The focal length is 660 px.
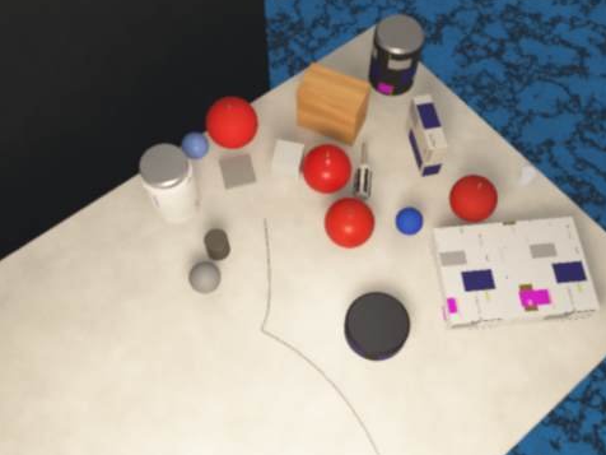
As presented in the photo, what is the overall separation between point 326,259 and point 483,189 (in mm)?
236

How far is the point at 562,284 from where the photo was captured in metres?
0.873

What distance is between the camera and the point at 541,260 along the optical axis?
0.888 meters

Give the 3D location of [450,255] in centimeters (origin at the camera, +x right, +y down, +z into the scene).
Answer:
(19.9, 3.8, 89.1)

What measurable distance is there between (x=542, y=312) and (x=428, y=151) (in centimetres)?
26.5

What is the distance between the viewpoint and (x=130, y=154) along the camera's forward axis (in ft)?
5.072

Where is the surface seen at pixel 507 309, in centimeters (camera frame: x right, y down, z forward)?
(26.6, 10.6, 85.8)

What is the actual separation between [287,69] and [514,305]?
4.133ft

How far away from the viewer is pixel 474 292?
0.868 metres

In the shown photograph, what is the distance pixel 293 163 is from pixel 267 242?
0.388 ft

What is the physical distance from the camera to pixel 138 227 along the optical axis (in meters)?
0.946

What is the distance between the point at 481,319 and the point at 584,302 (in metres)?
0.141

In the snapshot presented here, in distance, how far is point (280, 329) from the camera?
2.892ft

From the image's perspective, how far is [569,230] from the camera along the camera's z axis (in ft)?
2.977

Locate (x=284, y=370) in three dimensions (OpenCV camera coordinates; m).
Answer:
(-0.024, 0.183, 0.858)

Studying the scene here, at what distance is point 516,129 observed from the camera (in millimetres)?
1851

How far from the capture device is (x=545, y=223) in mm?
912

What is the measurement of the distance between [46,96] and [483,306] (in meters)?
0.879
